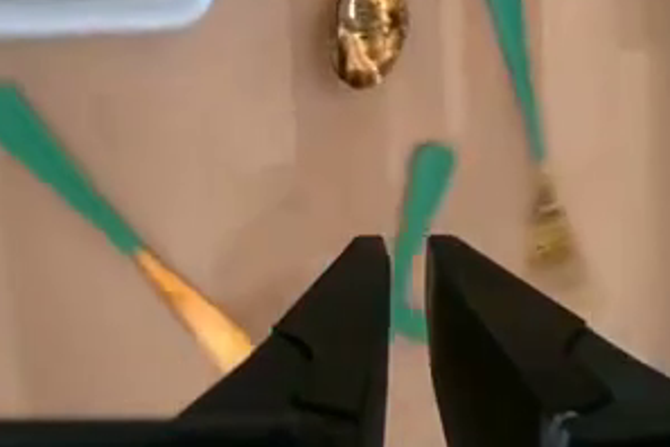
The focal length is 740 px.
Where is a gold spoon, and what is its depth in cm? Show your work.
Pixel: (373, 16)
Endpoints: (336, 3), (406, 6)
Apparent size = √((406 - 336)² + (6 - 3)²) = 70 px
Real size ≈ 3.6 cm
Distance from the camera = focal length · real size / apparent size = 740 · 3.6 / 70 = 38.1 cm
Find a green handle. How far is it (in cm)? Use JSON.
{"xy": [7, 118], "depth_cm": 32.9}
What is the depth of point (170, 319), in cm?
35.8
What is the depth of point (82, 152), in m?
0.341
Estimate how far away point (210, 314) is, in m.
0.363
